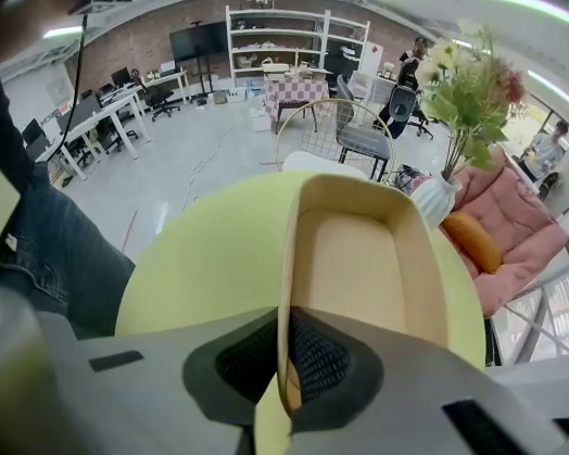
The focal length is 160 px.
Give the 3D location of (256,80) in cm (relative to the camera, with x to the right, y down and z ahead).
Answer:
(-69.9, -357.5, 319.1)

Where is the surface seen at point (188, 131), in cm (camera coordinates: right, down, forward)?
(-146.5, -144.8, 209.2)

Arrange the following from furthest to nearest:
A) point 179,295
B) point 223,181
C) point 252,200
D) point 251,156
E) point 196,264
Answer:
point 251,156 > point 223,181 > point 252,200 > point 196,264 > point 179,295

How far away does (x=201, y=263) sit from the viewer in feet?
0.723

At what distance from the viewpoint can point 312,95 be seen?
62.56 inches

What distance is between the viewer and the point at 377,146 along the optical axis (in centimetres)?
103.3

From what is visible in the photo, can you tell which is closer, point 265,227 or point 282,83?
point 265,227

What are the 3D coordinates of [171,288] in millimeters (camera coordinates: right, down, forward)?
(-161, 86, 198)

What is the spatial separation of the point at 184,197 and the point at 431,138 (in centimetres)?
450.9

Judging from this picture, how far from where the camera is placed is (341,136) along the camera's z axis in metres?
1.020

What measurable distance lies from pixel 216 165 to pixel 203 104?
267.0cm

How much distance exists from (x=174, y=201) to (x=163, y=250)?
4.397ft

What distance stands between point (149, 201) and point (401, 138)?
3.668 meters

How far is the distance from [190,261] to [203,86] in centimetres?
494.2

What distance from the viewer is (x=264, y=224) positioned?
258 mm

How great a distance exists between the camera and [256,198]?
0.293 meters

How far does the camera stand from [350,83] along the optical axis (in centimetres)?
224.2

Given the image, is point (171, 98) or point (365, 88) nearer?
point (365, 88)

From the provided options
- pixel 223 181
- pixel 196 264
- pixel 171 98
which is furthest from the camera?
pixel 171 98

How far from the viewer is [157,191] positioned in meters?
1.362

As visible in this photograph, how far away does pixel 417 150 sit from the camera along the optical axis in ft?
6.841

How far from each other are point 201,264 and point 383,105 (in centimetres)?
344.2
